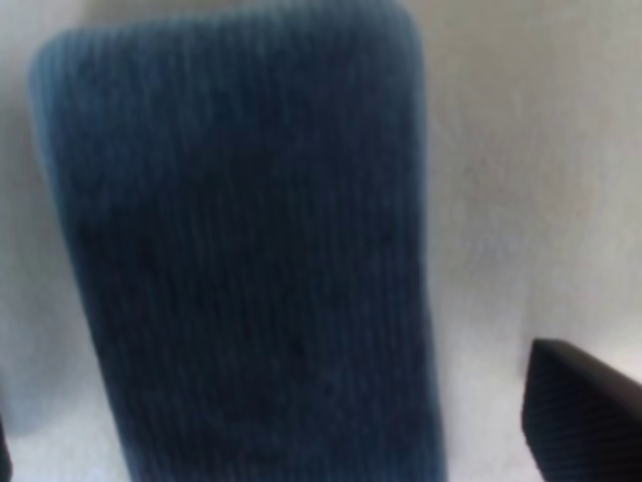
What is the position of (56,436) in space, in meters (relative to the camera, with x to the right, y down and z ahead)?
(-0.057, 0.038, 0.130)

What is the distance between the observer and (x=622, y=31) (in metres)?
0.11

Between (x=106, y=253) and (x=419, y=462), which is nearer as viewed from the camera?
(x=106, y=253)

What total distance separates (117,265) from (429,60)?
68 mm

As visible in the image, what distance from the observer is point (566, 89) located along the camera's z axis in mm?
116

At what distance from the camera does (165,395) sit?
0.12 meters

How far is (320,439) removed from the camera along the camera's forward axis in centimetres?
13.2

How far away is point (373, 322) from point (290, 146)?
0.132 feet

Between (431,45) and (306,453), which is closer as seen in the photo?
(431,45)

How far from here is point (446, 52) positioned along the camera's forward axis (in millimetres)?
111

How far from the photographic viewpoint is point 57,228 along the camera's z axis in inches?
4.50

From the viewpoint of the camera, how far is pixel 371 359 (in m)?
0.13

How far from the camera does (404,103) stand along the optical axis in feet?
0.37

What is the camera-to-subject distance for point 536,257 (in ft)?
0.42

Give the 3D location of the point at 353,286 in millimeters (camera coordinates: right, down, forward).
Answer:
(5, 7, 123)

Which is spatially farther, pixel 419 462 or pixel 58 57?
pixel 419 462

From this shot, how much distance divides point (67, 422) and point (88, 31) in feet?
0.25

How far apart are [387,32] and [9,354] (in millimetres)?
94

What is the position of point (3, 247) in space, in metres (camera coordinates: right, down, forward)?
(-0.058, -0.001, 0.112)

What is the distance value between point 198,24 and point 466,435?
0.344 ft

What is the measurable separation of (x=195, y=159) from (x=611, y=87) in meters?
0.08
